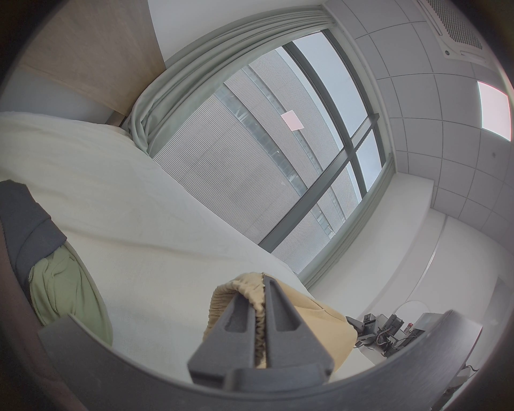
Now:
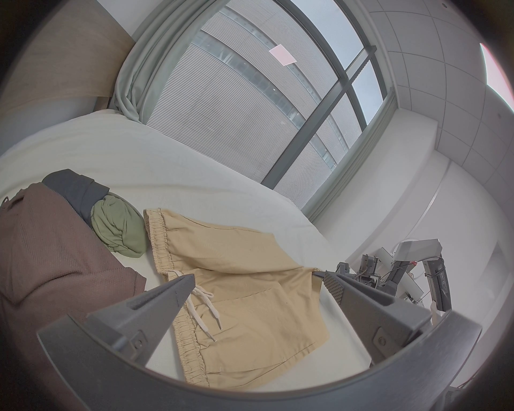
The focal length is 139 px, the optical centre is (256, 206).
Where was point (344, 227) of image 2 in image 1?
[341, 297]
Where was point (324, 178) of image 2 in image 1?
[321, 245]
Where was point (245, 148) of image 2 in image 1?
[247, 207]
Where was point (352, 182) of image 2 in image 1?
[350, 249]
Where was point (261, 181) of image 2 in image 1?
[259, 243]
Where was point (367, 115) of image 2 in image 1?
[367, 183]
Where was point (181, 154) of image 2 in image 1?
[179, 202]
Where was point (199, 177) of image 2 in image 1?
[194, 237]
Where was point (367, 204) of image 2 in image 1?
[366, 272]
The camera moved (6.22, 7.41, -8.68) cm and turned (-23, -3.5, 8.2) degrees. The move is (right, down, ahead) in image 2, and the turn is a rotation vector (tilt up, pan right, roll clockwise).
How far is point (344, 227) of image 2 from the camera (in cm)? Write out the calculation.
Same point in image 1: (341, 297)
Lens distortion: too large to triangulate
Estimated depth ≈ 182.0 cm
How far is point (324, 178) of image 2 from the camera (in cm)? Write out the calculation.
Same point in image 1: (321, 245)
Lens distortion: too large to triangulate
Estimated depth ≈ 186.1 cm
